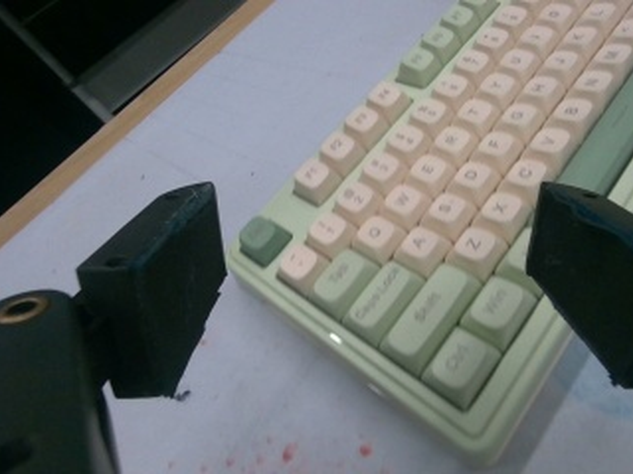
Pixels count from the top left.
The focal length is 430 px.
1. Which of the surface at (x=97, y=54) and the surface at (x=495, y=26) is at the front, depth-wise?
Should be the surface at (x=495, y=26).
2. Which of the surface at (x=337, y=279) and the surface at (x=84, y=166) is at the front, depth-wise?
Should be the surface at (x=337, y=279).
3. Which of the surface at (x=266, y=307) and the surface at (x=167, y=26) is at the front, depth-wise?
Should be the surface at (x=266, y=307).
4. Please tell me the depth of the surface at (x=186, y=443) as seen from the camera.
It's about 193 mm away.
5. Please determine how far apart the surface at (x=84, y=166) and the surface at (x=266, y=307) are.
About 297 mm, straight-line.
